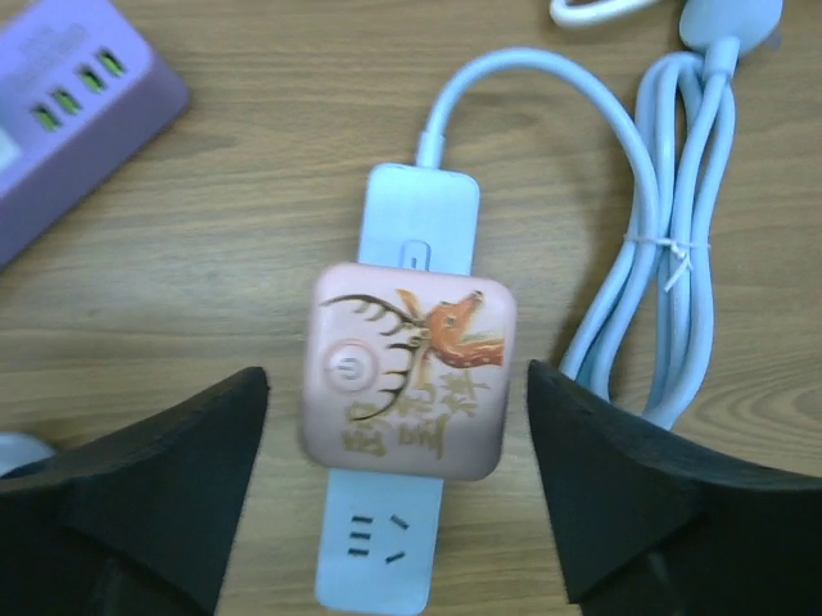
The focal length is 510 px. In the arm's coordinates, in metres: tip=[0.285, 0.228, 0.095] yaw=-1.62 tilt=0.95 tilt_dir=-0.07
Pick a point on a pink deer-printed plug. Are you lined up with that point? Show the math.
Pink deer-printed plug: pixel (409, 372)
Where the gripper would land if lowered straight down: (396, 377)
Gap right in the picture ≈ 0.003 m
Gap up in the picture ≈ 0.002 m
Picture right, in the arm's axes = (cos(yaw), sin(yaw)) = (cos(-1.62), sin(-1.62)) = (-0.049, -0.999)
Picture up, in the arm's axes = (-sin(yaw), cos(yaw)) = (0.999, -0.049)
Move = gap right × picture right + gap up × picture up = 0.003 × (-0.049, -0.999) + 0.002 × (0.999, -0.049) = (0.002, -0.003) m
Goal = tip + move = (0.285, 0.228) + (0.002, -0.003) = (0.287, 0.225) m
Distance to move = √(0.002² + (-0.003)²) = 0.004 m
Lined up (within 0.02 m)? 0.004 < 0.02, so yes
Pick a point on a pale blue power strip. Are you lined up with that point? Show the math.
Pale blue power strip: pixel (420, 212)
Where the gripper would land if lowered straight down: (396, 377)
Gap right in the picture ≈ 0.009 m
Gap up in the picture ≈ 0.061 m
Picture right, in the arm's axes = (cos(yaw), sin(yaw)) = (cos(-1.62), sin(-1.62)) = (-0.049, -0.999)
Picture up, in the arm's axes = (-sin(yaw), cos(yaw)) = (0.999, -0.049)
Move = gap right × picture right + gap up × picture up = 0.009 × (-0.049, -0.999) + 0.061 × (0.999, -0.049) = (0.060, -0.012) m
Goal = tip + move = (0.285, 0.228) + (0.060, -0.012) = (0.345, 0.216) m
Distance to move = √(0.060² + (-0.012)²) = 0.061 m
Lined up (within 0.02 m)? 0.061 ≥ 0.02, so no
